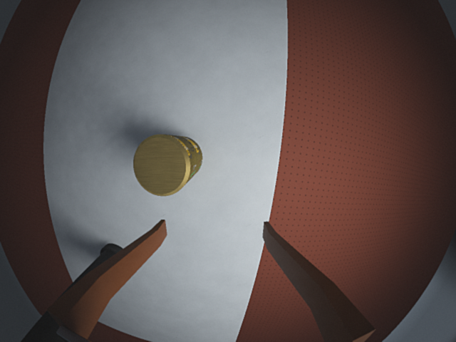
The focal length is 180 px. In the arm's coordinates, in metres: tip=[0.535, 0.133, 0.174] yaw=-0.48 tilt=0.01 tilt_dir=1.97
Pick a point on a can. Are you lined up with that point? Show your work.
Can: at (166, 163)
Where the gripper would land: (220, 184)
Offset right in the image: about -0.058 m
Offset up in the image: about 0.051 m
Image right, in the arm's axes = (cos(yaw), sin(yaw)) = (cos(-0.48), sin(-0.48)) = (0.887, -0.462)
Image up, in the arm's axes = (-sin(yaw), cos(yaw)) = (0.462, 0.887)
Move = offset right * image right + offset up * image up = -0.058 * (0.887, -0.462) + 0.051 * (0.462, 0.887) = (-0.028, 0.072) m
Target = tip + move = (0.535, 0.133) + (-0.028, 0.072) = (0.507, 0.205) m
Length of the move = sqrt((-0.028)^2 + 0.072^2) = 0.077 m
Lined up (within 0.02 m)? 0.077 >= 0.02, so no
